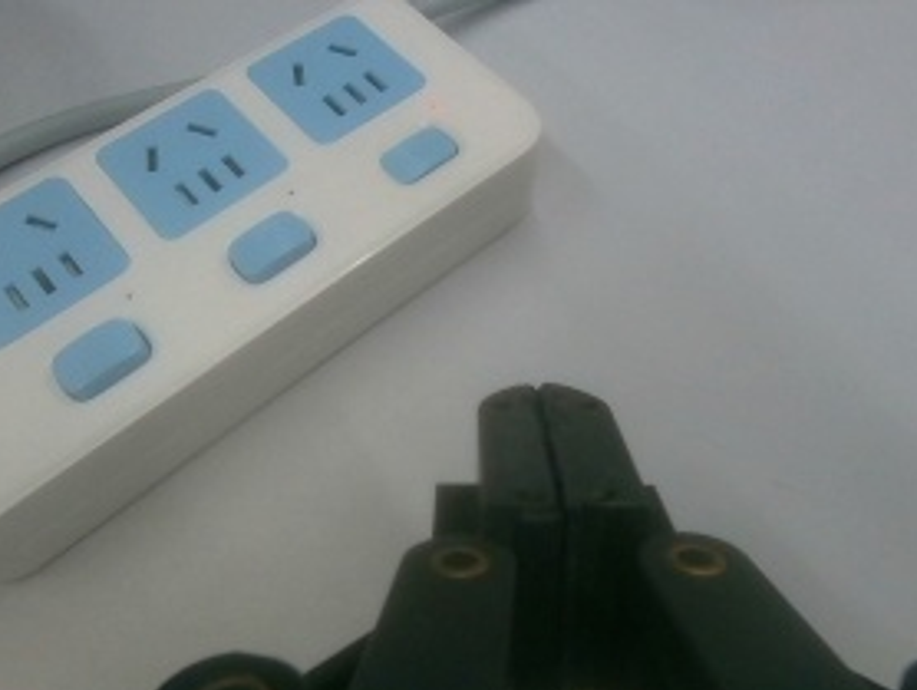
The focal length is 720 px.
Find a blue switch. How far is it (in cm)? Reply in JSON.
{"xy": [107, 354], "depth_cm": 14.3}
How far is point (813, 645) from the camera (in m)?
0.060
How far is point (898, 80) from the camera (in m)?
0.225
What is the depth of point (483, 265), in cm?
19.2
